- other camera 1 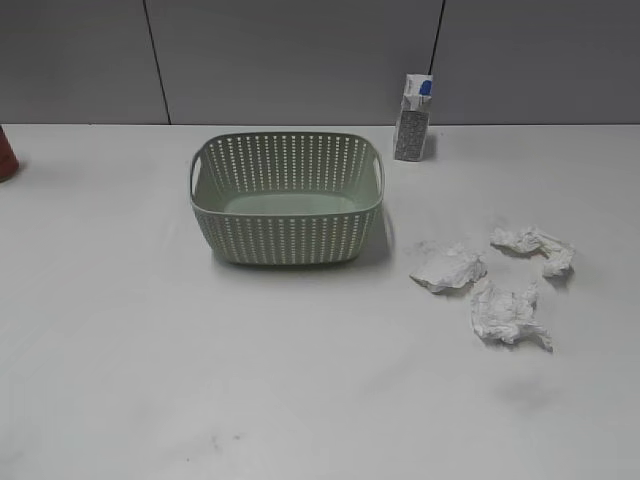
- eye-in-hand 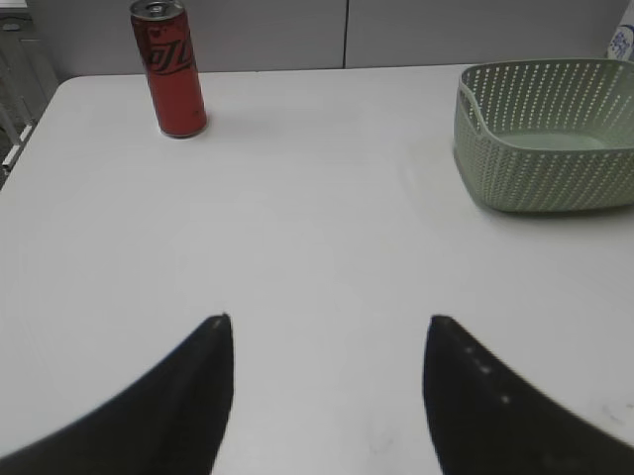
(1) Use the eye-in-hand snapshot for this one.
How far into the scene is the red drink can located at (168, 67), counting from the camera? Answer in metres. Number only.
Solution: 0.497
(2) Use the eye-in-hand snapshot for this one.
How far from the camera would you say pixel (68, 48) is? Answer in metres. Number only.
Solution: 0.631
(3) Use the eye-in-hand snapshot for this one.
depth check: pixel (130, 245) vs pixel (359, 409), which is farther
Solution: pixel (130, 245)
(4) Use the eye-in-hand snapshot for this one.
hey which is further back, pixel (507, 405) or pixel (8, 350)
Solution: pixel (8, 350)
